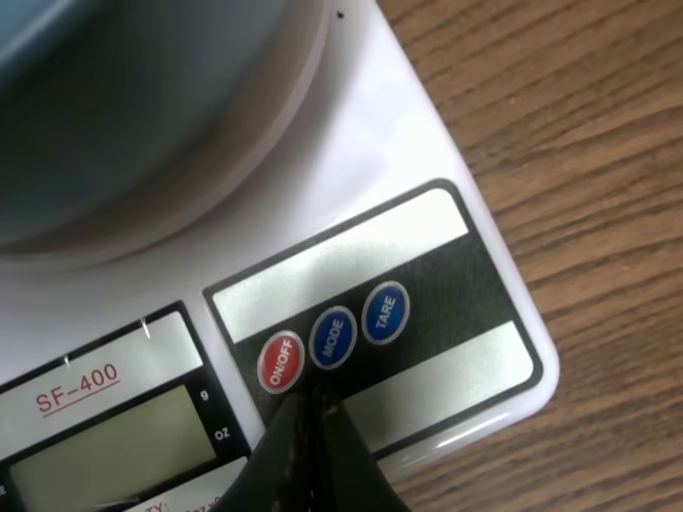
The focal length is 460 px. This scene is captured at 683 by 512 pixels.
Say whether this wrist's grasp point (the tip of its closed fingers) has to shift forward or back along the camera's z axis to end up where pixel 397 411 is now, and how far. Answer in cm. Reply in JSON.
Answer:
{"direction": "forward", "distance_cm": 1.9}

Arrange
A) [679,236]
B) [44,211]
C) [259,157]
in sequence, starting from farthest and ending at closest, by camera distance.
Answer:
[679,236] > [259,157] > [44,211]

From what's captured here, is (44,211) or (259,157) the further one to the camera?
(259,157)

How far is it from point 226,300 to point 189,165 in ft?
0.113

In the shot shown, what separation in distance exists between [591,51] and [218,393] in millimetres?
146

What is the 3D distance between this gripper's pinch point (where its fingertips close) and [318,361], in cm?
2.1

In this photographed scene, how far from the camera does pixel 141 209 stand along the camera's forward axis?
4.07 inches

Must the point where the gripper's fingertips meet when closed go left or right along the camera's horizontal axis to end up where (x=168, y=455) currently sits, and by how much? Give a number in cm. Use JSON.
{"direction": "left", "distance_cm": 3.8}

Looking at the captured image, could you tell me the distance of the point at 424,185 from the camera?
116 millimetres

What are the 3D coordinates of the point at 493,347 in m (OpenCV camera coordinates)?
(0.037, 0.022, 0.114)

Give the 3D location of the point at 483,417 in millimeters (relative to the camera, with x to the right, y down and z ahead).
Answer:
(34, 39, 114)

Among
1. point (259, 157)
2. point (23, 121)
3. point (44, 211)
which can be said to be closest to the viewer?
point (23, 121)

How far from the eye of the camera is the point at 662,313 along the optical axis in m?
0.130

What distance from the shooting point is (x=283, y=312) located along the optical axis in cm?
11.5

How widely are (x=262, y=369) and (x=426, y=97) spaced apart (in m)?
0.081

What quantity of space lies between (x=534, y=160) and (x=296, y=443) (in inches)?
4.27

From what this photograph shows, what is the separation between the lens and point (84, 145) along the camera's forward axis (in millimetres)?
61

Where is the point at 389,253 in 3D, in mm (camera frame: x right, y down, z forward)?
(12, -1, 115)

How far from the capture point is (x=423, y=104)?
120 mm

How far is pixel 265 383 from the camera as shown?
11.4 cm

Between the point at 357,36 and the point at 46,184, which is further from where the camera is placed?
the point at 357,36

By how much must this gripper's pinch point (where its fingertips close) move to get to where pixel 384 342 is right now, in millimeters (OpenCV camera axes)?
(16, -13, 20)

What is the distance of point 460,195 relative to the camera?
11.6cm

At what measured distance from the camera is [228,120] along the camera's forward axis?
0.100 metres

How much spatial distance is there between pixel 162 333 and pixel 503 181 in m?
0.104

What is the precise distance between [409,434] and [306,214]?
6.0cm
